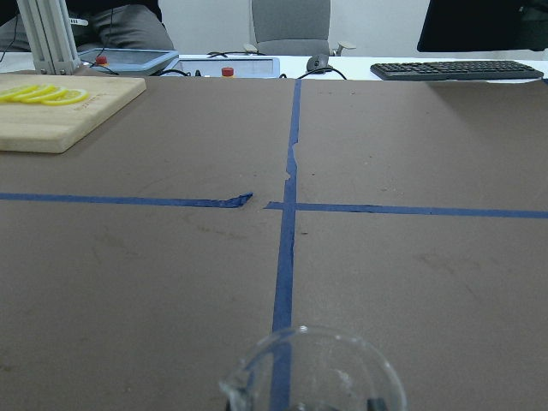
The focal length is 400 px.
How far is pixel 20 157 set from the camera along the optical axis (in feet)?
1.324

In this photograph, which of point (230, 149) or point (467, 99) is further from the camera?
point (467, 99)

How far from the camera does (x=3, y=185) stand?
0.355 metres

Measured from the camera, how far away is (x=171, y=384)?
0.628ft

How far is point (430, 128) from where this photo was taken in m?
0.481

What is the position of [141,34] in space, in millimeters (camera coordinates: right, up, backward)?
(-475, 605, -1410)

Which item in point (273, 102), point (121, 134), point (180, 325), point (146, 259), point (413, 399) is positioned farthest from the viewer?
point (273, 102)

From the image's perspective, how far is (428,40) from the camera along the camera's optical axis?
0.686m

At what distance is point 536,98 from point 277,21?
6.005ft

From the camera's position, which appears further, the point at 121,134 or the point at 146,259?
the point at 121,134

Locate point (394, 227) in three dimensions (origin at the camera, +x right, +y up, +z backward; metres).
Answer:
(0.091, -0.018, -0.304)

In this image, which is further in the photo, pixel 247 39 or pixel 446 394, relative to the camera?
pixel 247 39

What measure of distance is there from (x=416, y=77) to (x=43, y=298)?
3.358 feet

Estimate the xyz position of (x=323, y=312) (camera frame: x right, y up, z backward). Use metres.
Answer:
(0.028, -0.063, -0.231)

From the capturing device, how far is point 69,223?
0.999 feet

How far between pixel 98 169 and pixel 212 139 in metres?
0.125

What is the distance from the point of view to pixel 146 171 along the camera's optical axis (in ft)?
1.247

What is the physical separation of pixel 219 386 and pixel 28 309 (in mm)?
127

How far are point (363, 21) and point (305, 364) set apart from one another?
8.252 feet

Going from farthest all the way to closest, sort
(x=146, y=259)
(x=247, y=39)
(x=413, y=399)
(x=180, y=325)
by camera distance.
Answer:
(x=247, y=39)
(x=146, y=259)
(x=180, y=325)
(x=413, y=399)

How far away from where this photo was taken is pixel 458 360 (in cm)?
20.3

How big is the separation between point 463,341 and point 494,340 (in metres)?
0.017

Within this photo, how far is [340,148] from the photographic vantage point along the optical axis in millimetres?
428
